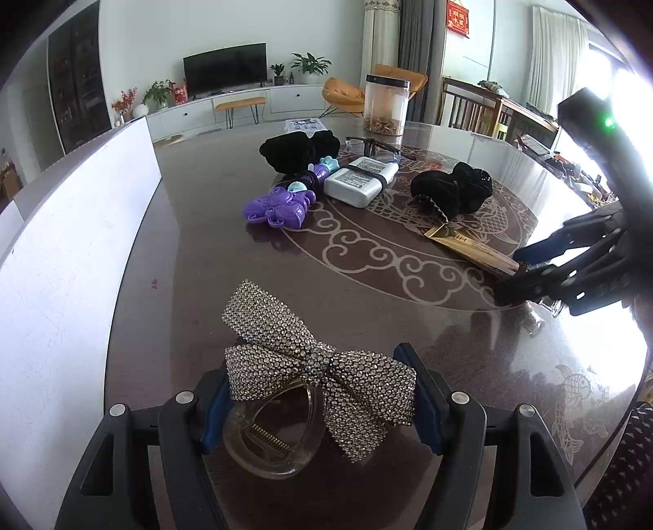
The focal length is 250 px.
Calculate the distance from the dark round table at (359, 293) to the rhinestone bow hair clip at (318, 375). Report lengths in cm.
Looks like 7.6 cm.

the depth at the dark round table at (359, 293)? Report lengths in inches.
Depth: 6.3 in.

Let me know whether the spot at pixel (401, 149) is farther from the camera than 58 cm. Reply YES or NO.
NO

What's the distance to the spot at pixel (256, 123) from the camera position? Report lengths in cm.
Estimated at 217.4 cm.

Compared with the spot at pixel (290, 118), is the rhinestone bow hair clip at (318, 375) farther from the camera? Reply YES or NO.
NO

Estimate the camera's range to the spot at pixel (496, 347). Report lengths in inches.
Roughly 5.2 in from the viewpoint.

